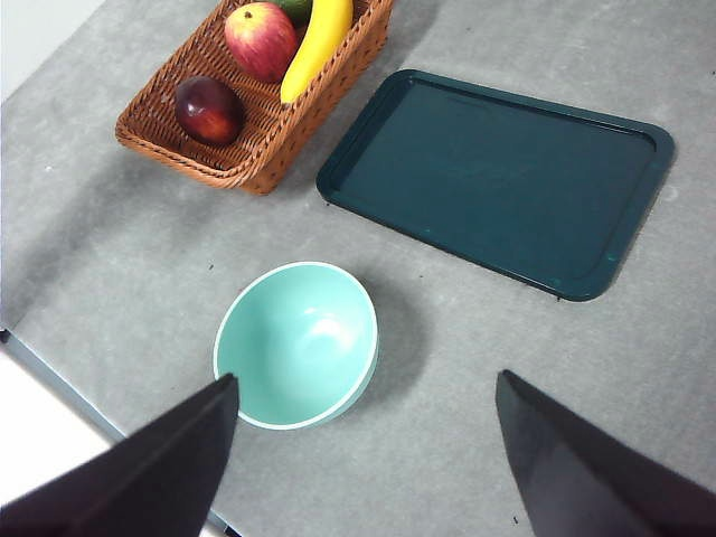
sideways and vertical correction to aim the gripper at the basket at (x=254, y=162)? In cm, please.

left by 9.5 centimetres and up by 0.0 centimetres

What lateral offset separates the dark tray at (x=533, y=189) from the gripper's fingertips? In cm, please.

right by 13.3 centimetres

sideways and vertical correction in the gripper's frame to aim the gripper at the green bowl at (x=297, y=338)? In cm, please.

left by 5.7 centimetres and down by 12.8 centimetres

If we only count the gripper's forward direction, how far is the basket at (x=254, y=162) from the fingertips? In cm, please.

32.5 centimetres

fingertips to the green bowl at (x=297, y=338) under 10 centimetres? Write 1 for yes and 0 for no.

0

